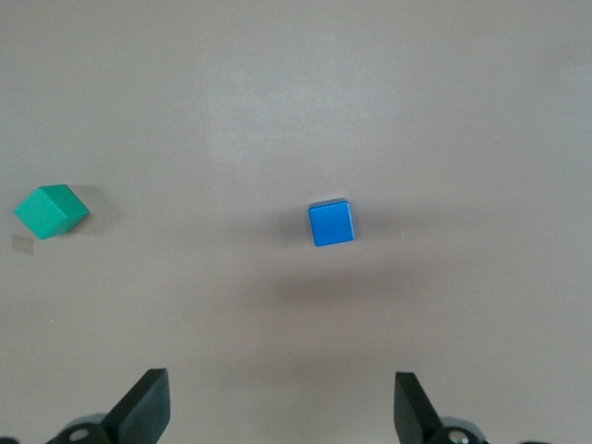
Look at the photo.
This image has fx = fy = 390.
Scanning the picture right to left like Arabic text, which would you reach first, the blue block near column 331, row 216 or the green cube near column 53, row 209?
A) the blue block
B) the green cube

A) the blue block

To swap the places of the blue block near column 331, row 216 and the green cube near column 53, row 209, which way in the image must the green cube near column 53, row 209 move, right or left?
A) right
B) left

A) right

